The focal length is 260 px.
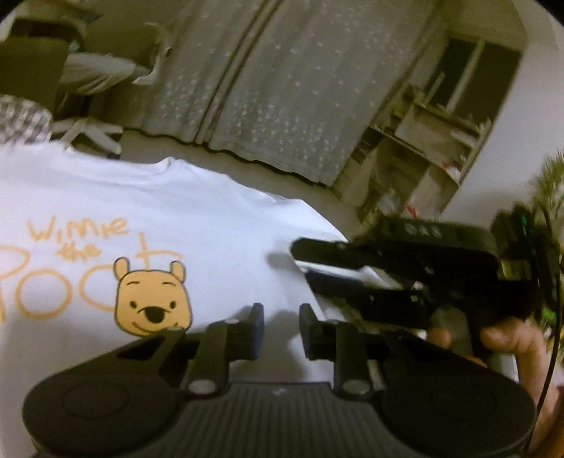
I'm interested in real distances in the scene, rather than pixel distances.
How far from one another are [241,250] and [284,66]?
5.471 ft

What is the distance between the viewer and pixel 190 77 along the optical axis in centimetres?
126.1

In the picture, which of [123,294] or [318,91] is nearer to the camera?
[123,294]

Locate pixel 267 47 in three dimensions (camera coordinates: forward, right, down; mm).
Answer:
(1271, -68, -1237)

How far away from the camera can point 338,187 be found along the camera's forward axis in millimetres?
2150

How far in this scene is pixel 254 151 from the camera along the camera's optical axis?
5.598ft

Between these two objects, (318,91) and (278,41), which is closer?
(278,41)

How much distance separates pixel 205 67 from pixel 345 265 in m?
1.61

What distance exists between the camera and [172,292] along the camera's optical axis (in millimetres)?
145

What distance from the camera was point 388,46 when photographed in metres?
1.47

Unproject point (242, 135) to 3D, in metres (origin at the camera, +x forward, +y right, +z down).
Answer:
(1.608, -0.236, -0.744)

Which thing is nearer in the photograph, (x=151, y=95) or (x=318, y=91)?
(x=151, y=95)

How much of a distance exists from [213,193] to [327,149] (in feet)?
6.04

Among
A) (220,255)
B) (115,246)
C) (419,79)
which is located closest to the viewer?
(115,246)

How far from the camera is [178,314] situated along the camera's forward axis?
0.443 feet

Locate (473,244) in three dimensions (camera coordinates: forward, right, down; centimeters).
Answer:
(11.6, 10.7, -0.3)

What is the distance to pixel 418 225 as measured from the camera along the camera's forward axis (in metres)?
0.13

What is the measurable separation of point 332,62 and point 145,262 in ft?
6.22

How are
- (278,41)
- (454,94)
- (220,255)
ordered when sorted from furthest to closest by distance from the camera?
(454,94), (278,41), (220,255)

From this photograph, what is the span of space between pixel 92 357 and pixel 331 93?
1.97m

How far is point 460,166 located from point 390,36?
114.5cm

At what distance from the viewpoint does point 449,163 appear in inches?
62.08

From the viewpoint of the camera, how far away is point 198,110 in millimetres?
1412
